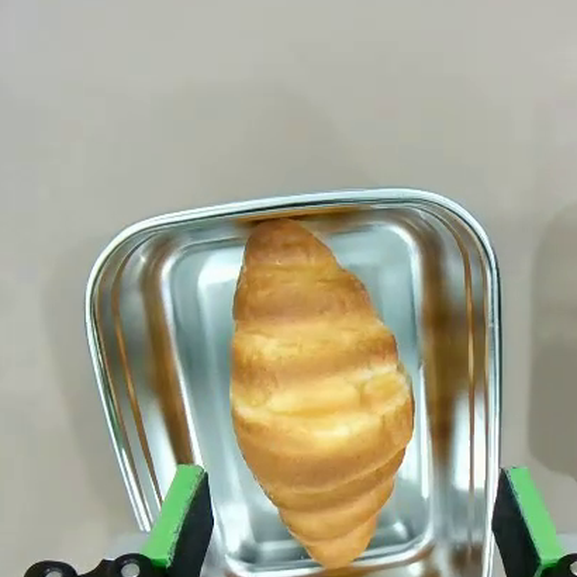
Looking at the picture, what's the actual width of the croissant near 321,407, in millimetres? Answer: That'd be about 64 mm.
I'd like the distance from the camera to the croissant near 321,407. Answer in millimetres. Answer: I'd say 166 mm.
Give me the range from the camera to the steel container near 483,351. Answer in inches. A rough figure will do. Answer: About 7 in from the camera.
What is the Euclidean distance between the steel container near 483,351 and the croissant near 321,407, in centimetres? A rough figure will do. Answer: Around 6 cm.
